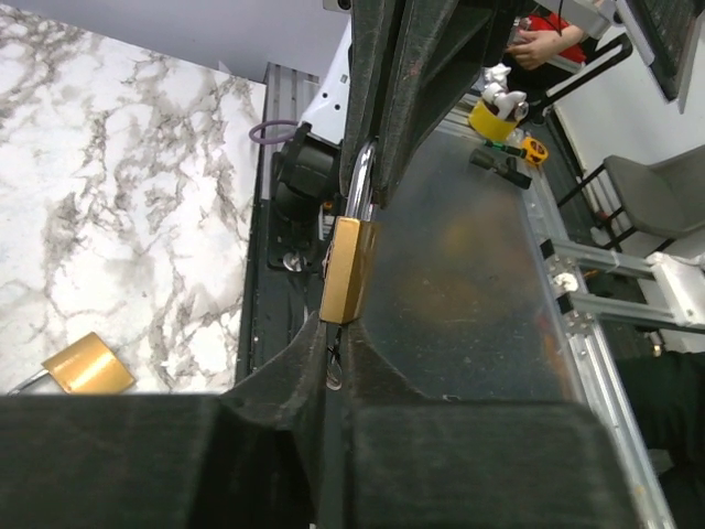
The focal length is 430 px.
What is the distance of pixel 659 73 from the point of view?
1.592ft

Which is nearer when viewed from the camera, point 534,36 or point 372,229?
point 372,229

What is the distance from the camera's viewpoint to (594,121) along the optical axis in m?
2.56

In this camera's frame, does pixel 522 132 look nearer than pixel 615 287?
No

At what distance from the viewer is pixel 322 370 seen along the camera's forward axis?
95 millimetres

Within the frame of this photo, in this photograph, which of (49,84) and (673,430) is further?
(673,430)

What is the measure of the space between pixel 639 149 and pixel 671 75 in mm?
2175

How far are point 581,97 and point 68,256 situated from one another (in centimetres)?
299.1

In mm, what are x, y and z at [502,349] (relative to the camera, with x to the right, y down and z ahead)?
(219, 119, 639)

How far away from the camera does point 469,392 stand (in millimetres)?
578

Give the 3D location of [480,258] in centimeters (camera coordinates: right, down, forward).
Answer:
(20.8, -1.9, 71.5)

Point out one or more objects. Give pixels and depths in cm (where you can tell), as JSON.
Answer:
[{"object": "key", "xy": [333, 369]}, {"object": "shackle", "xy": [364, 182], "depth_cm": 13.2}]

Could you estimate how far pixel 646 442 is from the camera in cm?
79.5

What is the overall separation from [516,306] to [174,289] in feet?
1.67

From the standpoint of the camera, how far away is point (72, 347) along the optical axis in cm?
41.0

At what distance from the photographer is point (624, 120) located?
7.776 feet

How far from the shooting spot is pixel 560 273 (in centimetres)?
75.8

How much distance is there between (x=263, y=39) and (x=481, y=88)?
1.748 feet
